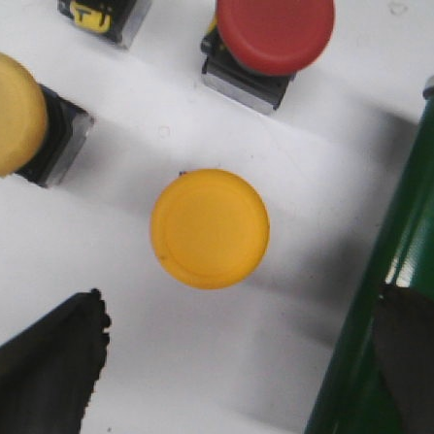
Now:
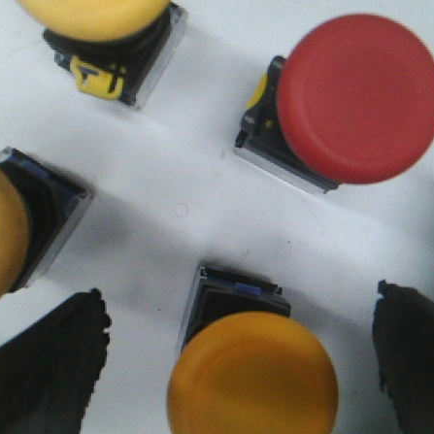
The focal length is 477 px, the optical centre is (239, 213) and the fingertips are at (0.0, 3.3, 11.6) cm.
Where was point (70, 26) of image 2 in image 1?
out of view
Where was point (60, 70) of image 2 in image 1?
[62, 18]
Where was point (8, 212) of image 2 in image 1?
[33, 93]
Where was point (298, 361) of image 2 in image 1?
[239, 198]
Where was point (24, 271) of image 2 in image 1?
[45, 165]
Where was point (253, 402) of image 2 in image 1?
[209, 226]
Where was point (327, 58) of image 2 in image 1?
out of view
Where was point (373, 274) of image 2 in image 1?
[320, 181]
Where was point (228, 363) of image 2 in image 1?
[190, 200]
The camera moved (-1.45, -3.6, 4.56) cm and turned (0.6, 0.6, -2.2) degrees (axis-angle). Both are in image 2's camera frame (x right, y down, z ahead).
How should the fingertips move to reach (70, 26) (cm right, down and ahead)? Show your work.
In image 1: out of view, so can't triangulate
Depth by eye ≈ 10.2 cm
Right of the camera = (x - centre x) × depth / focal length = (70 - 239) × 10.2 / 477 = -3.6 cm
Down from the camera = (y - centre y) × depth / focal length = (26 - 213) × 10.2 / 477 = -4.0 cm
Offset = (right, down, depth) - fingertips = (-3.6, -4.0, 10.2) - (0.0, 3.3, 11.6) = (-3.6, -7.3, -1.4) cm
Between the fingers? no
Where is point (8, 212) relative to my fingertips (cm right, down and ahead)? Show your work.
In image 1: (33, 93)
Lens distortion: small
Corrected for the turn = (33, 93) rotated by (-0.6, -0.6, 2.2) degrees = (32, 90)
Parallax in y = 90 - 212 = -122 px
Pixels from centre = 90 - 213 = -123 px
Depth = (focal length × move down - pixels from centre × move ahead) / parallax = (477 × (-3.6) - (-123) × 4.56) / (-122) = (-1717.2 - (-560.88)) / (-122) = -1156.32 / (-122) = 9.5 cm
Right of the camera = (x - centre x) × depth / focal length = (8 - 239) × 9.5 / 477 = -4.6 cm
Down from the camera = (y - centre y) × depth / focal length = (212 - 213) × 9.5 / 477 = 0.0 cm
Offset = (right, down, depth) - fingertips = (-4.6, 0.0, 9.5) - (0.0, 3.3, 11.6) = (-4.6, -3.3, -2.1) cm
Between the fingers? no
